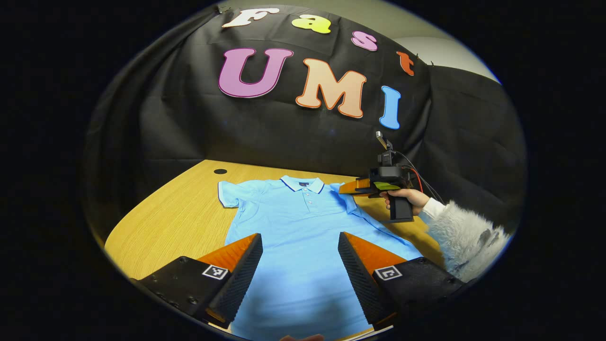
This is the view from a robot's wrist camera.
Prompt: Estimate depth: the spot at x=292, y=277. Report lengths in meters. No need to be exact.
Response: Roughly 0.16 meters from the viewpoint.

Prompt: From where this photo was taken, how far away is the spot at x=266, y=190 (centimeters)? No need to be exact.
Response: Estimated at 44 centimeters.

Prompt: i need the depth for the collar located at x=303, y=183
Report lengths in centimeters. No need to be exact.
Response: The camera is 53 centimeters from the collar located at x=303, y=183.

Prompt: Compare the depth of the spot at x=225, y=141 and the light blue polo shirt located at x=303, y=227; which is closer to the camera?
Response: The light blue polo shirt located at x=303, y=227, by the look of it.

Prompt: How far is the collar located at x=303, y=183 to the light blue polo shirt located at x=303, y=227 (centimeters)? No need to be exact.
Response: roughly 25 centimeters

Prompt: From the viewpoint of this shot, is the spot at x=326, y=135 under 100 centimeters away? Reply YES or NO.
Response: YES

